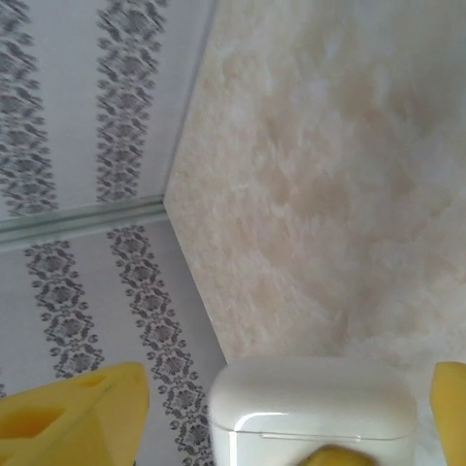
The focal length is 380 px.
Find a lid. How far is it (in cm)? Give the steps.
Location: (333, 397)
Edges: (211, 391), (414, 401)
Size in pixels = sqrt((414 - 211)**2 + (401 - 391)**2) = 203 px
Actual size ~ 5.6 cm
Distance from the camera = focal length * actual size / size in pixels = 380 * 5.6 / 203 = 10.5 cm
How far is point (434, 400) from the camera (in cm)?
9.3
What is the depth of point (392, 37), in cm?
23.7
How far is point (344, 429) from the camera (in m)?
0.10
